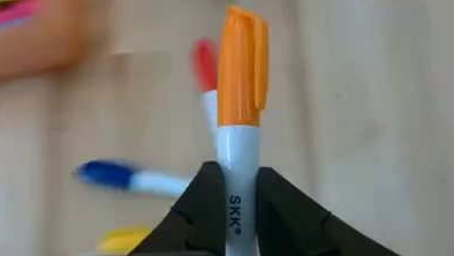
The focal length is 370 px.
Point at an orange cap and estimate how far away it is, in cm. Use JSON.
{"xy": [244, 51], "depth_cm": 10.0}
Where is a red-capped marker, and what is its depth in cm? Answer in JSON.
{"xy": [203, 51], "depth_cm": 25.0}
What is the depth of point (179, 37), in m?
0.255
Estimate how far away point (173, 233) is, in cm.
6.7
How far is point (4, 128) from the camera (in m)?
0.254
